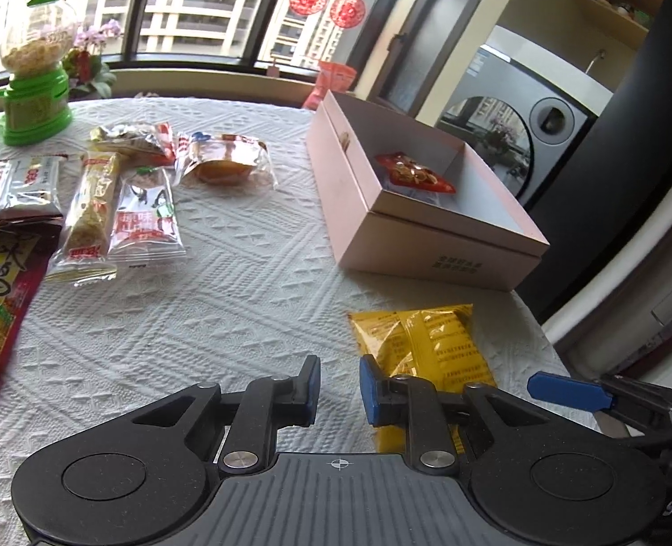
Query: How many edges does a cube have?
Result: A cube has twelve edges.
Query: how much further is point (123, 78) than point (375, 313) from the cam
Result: approximately 98.6 centimetres
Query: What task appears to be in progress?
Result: Packing snacks into a box.
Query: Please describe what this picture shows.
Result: A black two-fingered gripper is positioned over a table with a white patterned cloth, on which there are several packaged snacks and an open box, with a window and a front-loading machine in the background.
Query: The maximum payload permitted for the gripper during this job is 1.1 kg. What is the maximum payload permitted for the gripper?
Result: The maximum permitted payload is 1.1 kg.
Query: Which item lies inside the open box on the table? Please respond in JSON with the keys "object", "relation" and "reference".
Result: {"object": "red snack packet", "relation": "in", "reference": "open pink box"}
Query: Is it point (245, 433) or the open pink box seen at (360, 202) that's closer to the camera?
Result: point (245, 433)
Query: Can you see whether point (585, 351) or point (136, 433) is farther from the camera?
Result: point (585, 351)
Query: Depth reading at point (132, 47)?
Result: approximately 115.7 centimetres
